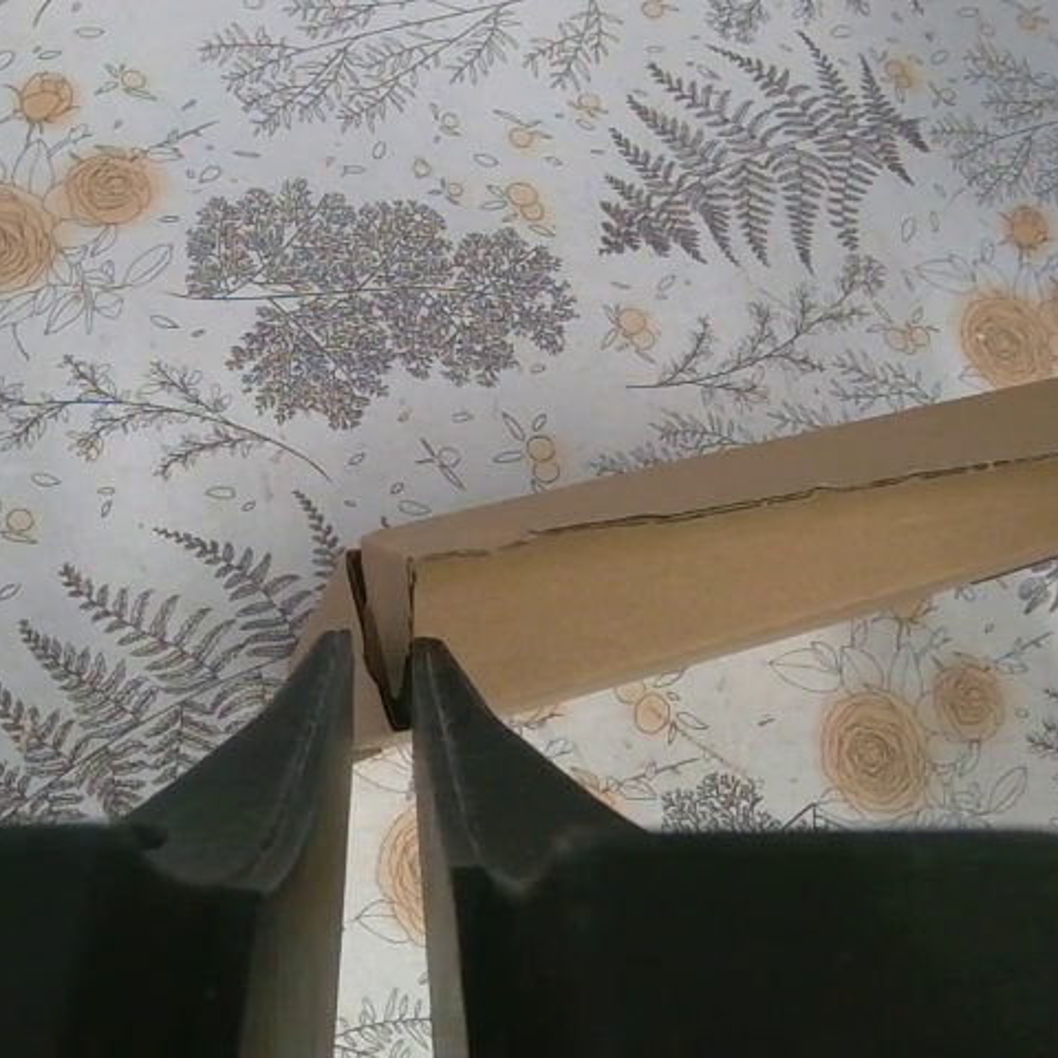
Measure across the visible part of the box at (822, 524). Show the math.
Actual span ~ 3.5 cm
Edge pixels: (800, 434), (846, 618)
Span in pixels = sqrt((846 - 800)**2 + (618 - 434)**2) = 190 px
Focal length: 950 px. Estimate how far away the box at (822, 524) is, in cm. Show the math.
Distance from the camera = focal length * actual span / span in pixels = 950 * 3.5 / 190 = 17.5 cm
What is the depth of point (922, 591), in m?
0.174
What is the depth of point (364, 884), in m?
0.267
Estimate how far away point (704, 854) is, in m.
0.033
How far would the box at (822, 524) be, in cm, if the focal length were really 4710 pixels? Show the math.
Distance from the camera = focal length * actual span / span in pixels = 4710 * 3.5 / 190 = 86.8 cm
